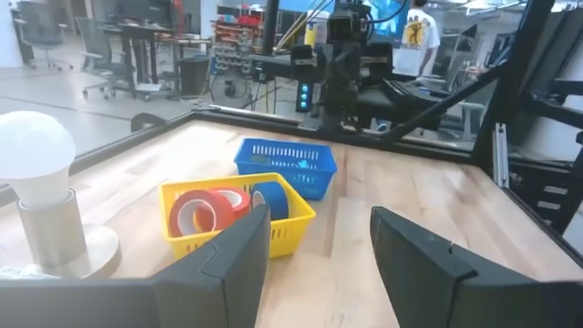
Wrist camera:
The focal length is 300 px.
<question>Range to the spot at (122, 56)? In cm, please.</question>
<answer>324.4 centimetres.</answer>
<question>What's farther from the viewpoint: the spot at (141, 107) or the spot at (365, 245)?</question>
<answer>The spot at (141, 107).</answer>
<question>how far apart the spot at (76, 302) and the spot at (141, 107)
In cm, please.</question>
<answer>353.8 centimetres.</answer>
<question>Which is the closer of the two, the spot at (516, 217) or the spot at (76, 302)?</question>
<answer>The spot at (76, 302).</answer>
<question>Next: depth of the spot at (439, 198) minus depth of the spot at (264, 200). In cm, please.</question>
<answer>17.1 centimetres.</answer>
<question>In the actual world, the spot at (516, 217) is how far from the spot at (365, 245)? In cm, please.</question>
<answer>30.3 centimetres.</answer>
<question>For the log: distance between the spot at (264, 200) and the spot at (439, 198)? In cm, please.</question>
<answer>33.5 centimetres.</answer>
